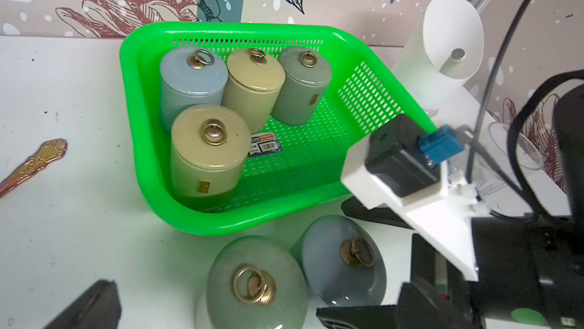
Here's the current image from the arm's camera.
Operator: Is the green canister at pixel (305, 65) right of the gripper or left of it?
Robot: right
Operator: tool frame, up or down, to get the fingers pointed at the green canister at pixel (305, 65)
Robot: down
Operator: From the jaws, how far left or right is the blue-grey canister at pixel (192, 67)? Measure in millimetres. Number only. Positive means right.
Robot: -78
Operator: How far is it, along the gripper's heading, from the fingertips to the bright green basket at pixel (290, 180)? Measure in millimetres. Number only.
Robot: 263
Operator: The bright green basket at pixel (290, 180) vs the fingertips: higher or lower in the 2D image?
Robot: higher
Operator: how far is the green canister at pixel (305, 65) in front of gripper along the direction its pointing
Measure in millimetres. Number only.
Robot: 337
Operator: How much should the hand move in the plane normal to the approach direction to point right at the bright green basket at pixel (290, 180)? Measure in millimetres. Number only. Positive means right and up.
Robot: (41, -161)
